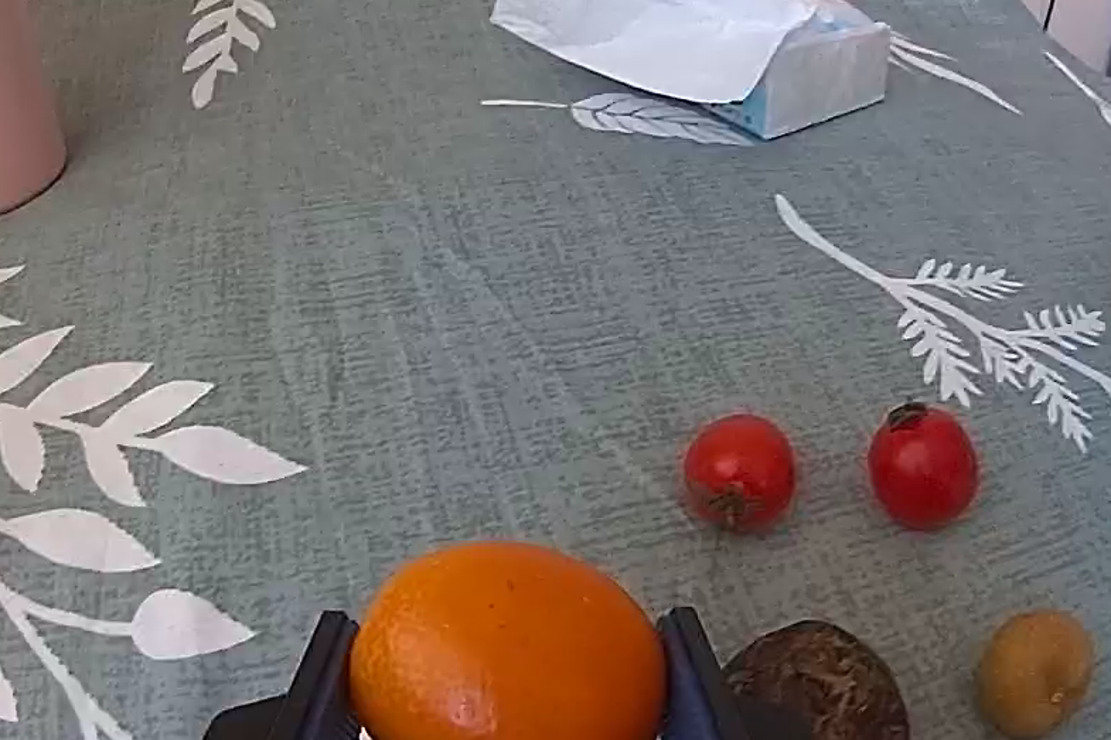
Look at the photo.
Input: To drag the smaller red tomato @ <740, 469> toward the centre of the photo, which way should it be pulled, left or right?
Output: Left.
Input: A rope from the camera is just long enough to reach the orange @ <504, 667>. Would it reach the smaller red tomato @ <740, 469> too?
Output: No.
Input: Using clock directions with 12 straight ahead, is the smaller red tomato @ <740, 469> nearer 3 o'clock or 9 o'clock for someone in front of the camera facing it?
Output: 9 o'clock.
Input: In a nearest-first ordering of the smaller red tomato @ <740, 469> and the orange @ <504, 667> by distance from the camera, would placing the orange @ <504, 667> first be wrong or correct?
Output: Correct.
